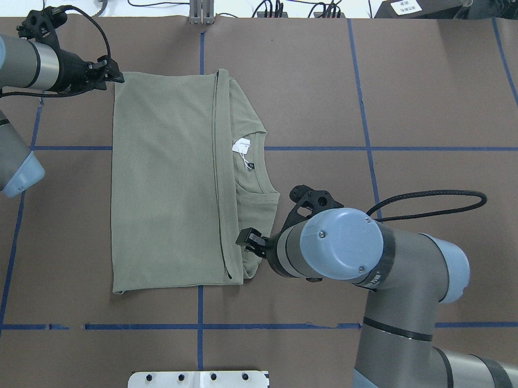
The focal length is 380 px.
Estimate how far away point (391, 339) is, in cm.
41.7
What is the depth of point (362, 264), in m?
0.39
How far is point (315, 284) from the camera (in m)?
0.79
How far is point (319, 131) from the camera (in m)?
0.92
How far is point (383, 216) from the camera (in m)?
0.84
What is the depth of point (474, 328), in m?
0.76
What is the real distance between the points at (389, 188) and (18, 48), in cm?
78.4
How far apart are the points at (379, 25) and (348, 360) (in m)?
0.86
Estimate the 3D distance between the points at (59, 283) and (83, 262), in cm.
6.3
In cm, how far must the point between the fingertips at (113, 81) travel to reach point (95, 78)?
10.5
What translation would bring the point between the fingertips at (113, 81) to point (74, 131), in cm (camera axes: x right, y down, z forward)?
-11.9, 9.1, 9.8
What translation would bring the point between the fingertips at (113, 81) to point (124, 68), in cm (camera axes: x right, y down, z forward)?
-1.4, -8.5, 17.3
